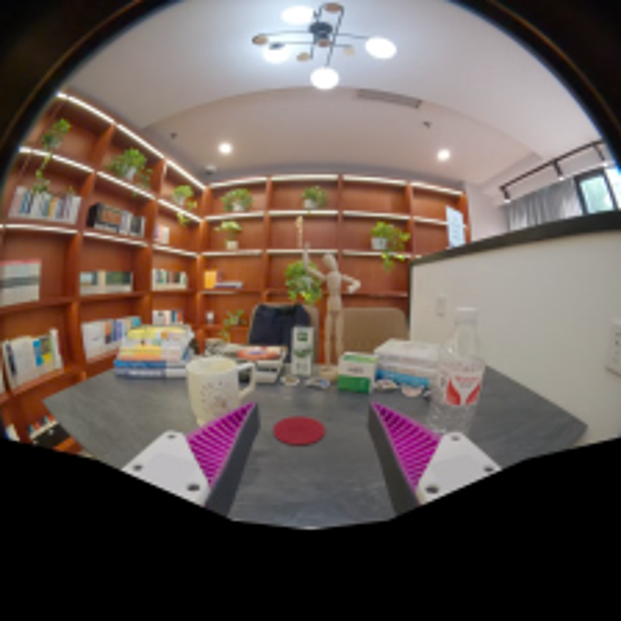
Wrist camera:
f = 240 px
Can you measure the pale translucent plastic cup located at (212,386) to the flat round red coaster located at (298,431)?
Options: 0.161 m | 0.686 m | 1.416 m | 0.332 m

0.161 m

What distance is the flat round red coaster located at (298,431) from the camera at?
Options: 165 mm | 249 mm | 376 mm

376 mm

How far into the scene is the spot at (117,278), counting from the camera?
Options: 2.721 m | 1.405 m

1.405 m

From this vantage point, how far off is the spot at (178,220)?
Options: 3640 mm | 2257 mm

2257 mm

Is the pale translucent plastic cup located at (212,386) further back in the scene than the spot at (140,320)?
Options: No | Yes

No

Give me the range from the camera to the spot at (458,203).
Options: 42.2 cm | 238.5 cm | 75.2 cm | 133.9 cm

238.5 cm

